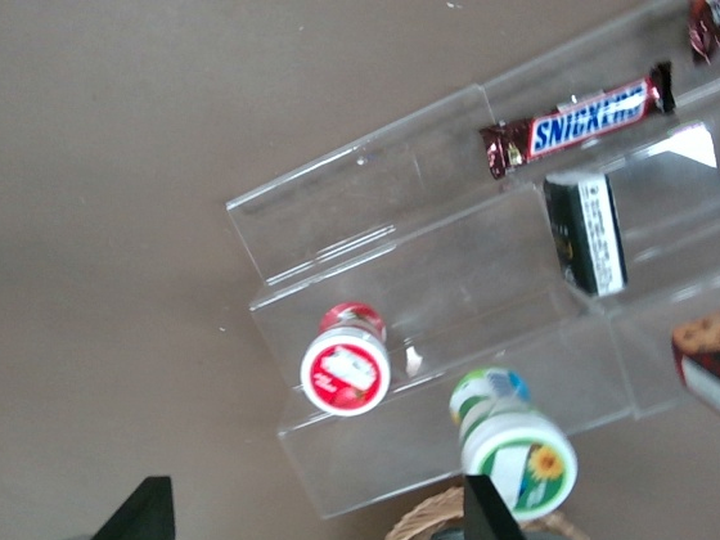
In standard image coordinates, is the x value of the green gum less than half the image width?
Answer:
no
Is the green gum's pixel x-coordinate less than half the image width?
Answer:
no
